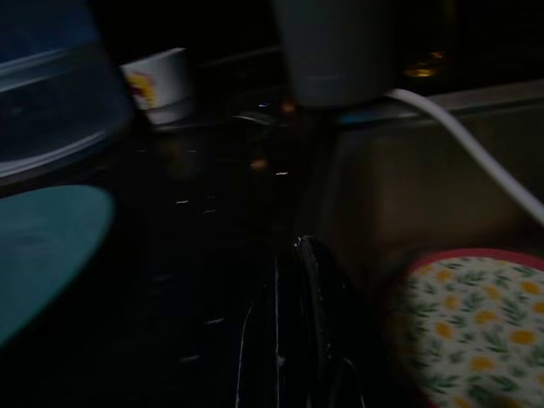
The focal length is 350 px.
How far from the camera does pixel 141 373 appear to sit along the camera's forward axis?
0.133 m

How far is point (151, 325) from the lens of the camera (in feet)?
0.506

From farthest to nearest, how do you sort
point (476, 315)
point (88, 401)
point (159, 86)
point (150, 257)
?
point (159, 86), point (476, 315), point (150, 257), point (88, 401)

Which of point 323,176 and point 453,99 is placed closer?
point 323,176

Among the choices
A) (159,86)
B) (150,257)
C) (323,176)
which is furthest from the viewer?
(159,86)

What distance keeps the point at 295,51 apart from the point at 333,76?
4.7 cm

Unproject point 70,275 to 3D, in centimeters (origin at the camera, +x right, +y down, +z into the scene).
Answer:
(-9.6, 3.4, 16.7)

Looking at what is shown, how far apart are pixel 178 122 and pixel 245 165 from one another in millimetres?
214

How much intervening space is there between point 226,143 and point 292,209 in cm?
15.7

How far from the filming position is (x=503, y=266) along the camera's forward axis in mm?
377

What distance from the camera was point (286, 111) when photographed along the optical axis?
38.8 cm

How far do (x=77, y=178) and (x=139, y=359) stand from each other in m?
0.290

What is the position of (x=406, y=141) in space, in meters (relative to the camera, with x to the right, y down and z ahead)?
(0.139, -0.065, 0.361)

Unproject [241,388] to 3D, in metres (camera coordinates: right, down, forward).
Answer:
(-0.006, 0.034, 0.066)

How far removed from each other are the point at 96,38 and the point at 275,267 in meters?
0.522

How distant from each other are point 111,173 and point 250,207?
0.661 ft

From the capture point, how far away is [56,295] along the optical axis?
0.157 metres

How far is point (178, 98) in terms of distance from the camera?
1.503ft

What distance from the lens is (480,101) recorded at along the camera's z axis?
347 millimetres

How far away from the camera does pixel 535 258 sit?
371 mm

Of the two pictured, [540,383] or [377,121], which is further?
[377,121]

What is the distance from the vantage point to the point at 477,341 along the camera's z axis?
32.8 cm

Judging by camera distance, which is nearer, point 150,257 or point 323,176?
point 150,257
